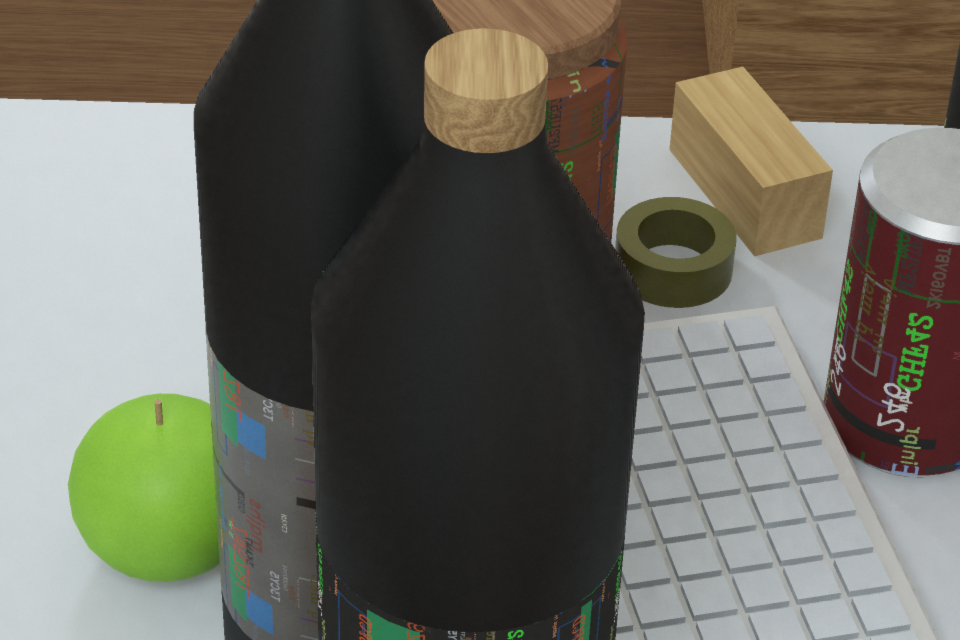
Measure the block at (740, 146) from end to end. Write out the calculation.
Actual span ≈ 9.0 cm
Edge pixels: (687, 80), (815, 240)
Span in pixels = sqrt((815 - 687)^2 + (240 - 80)^2) = 205 px
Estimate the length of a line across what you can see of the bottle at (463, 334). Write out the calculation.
Actual span ≈ 8.6 cm
Edge pixels: (312, 334), (642, 334)
Span in pixels = 642 - 312 = 330 px
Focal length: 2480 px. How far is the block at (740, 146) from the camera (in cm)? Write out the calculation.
Distance from the camera = focal length * actual span / span in pixels = 2480 * 9.0 / 205 = 108.9 cm
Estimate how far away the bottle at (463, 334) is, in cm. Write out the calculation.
Distance from the camera = focal length * actual span / span in pixels = 2480 * 8.6 / 330 = 64.6 cm
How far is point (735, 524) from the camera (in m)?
0.90
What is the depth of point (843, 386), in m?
0.93
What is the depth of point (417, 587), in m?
0.66
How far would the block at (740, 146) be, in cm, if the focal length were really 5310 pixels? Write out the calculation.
Distance from the camera = focal length * actual span / span in pixels = 5310 * 9.0 / 205 = 233.1 cm
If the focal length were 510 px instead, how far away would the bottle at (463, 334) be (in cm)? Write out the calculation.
Distance from the camera = focal length * actual span / span in pixels = 510 * 8.6 / 330 = 13.3 cm
